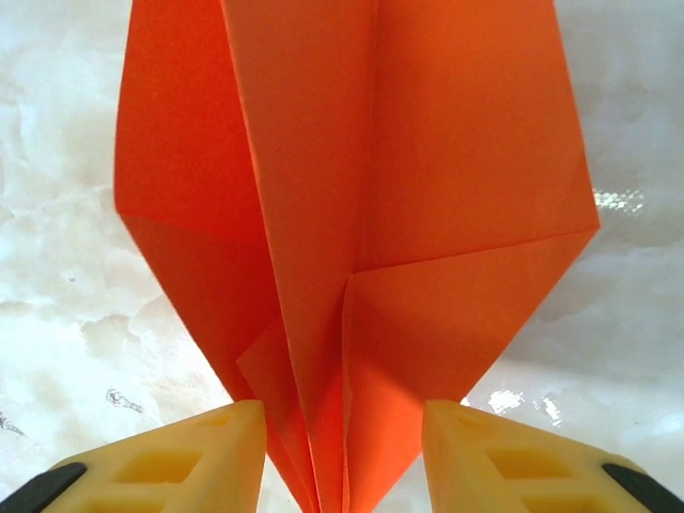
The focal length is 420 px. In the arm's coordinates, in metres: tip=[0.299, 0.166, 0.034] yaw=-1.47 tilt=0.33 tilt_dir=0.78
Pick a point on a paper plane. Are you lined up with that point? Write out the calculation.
Paper plane: at (353, 214)
Where the gripper would land: (356, 389)
Error right in the picture ≈ -0.002 m
Error up in the picture ≈ 0.044 m
Picture right, in the arm's axes = (cos(yaw), sin(yaw)) = (cos(-1.47), sin(-1.47)) = (0.101, -0.995)
Picture up, in the arm's axes = (-sin(yaw), cos(yaw)) = (0.995, 0.101)
Move = error right · picture right + error up · picture up = -0.002 · (0.101, -0.995) + 0.044 · (0.995, 0.101) = (0.044, 0.006) m
New position = tip + move = (0.299, 0.166) + (0.044, 0.006) = (0.343, 0.172) m
Distance to move = √(0.044² + 0.006²) = 0.044 m
Lined up (within 0.02 m)? 0.044 ≥ 0.02, so no
